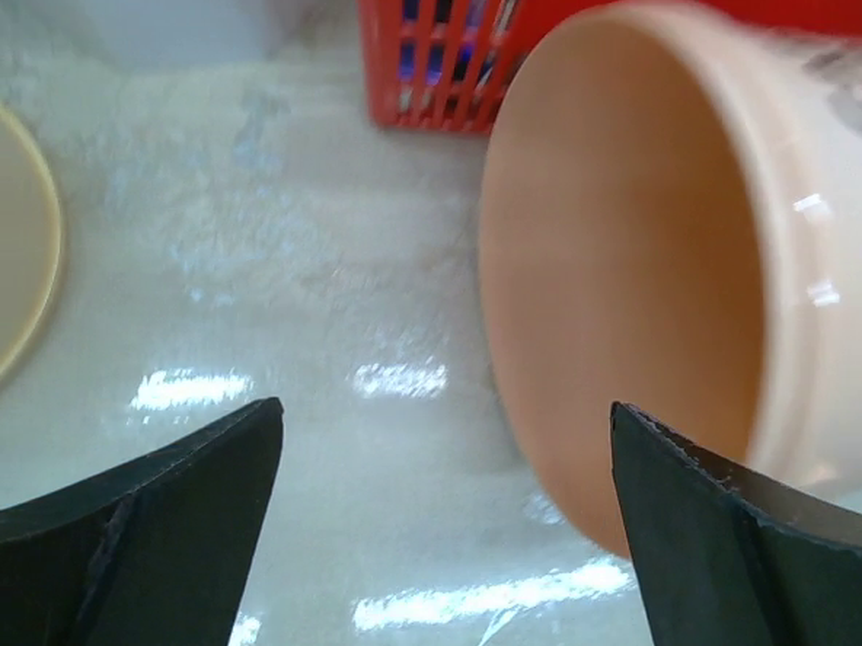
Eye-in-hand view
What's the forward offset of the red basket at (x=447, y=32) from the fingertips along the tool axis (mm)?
207 mm
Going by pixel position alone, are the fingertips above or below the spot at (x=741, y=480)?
above
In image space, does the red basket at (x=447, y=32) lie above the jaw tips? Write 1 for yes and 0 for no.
1
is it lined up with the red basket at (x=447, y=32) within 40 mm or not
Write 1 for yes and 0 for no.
1
